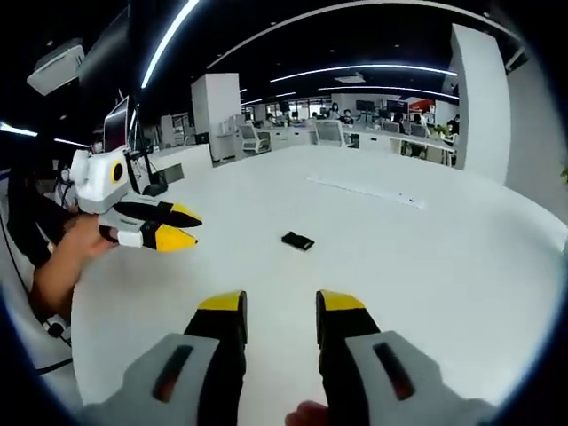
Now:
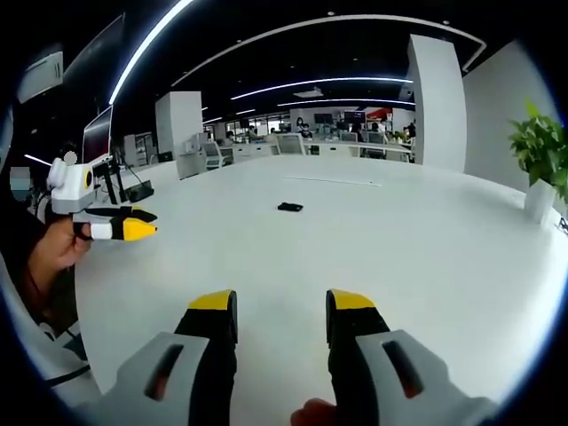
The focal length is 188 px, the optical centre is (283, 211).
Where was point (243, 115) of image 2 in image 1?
[283, 98]
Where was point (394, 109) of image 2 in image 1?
[437, 101]
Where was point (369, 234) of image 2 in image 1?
[388, 305]
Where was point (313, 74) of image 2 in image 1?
[354, 60]
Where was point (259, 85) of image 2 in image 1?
[298, 68]
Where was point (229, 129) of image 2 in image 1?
[269, 111]
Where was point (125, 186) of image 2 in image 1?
[156, 169]
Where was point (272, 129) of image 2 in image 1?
[314, 112]
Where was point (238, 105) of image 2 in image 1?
[277, 87]
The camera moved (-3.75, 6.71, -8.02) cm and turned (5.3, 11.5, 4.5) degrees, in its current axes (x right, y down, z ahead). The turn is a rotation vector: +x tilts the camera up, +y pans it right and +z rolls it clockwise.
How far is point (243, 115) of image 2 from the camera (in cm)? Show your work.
Same point in image 1: (283, 98)
Lens distortion: too large to triangulate
Depth by eye ≈ 514.3 cm
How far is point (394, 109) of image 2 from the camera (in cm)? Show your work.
Same point in image 1: (437, 101)
Lens distortion: too large to triangulate
Depth by eye ≈ 425.4 cm
